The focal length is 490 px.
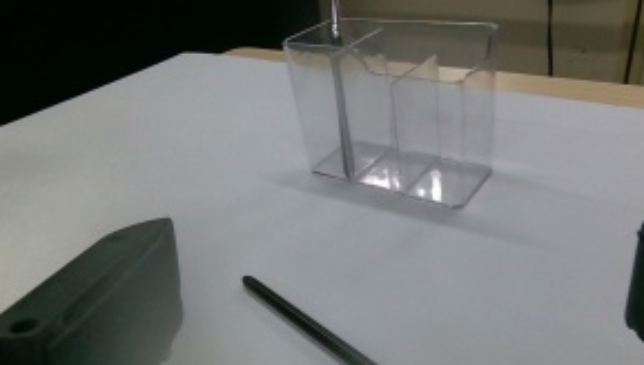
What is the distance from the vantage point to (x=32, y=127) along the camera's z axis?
1.844 ft

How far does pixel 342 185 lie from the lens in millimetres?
351

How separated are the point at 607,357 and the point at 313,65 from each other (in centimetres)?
23.1

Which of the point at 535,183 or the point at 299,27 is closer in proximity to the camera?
the point at 535,183

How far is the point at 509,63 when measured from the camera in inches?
58.80

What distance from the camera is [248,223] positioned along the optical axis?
32.8 cm

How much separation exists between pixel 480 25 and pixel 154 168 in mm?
285

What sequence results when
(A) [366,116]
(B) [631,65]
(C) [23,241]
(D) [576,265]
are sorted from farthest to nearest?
(B) [631,65]
(C) [23,241]
(A) [366,116]
(D) [576,265]

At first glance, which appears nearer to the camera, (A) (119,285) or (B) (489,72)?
(A) (119,285)

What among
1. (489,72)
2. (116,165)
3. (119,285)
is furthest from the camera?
(116,165)

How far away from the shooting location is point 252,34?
130.3cm

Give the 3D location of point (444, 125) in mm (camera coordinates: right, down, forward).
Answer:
(71, -33, 276)

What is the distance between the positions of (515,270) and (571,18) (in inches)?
52.56

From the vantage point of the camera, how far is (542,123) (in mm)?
378

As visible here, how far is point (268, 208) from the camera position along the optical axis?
34.2cm

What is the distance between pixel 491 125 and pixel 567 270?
10.9 centimetres

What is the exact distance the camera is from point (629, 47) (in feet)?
4.18

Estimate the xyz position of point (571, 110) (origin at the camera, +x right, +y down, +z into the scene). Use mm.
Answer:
(208, -61, 389)

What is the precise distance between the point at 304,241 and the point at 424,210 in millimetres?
79

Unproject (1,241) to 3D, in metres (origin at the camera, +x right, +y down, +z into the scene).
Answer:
(-0.230, 0.043, 0.364)

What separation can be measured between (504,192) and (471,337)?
124mm

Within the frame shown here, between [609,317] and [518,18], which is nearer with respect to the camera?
[609,317]

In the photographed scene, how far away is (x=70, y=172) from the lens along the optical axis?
44.6cm
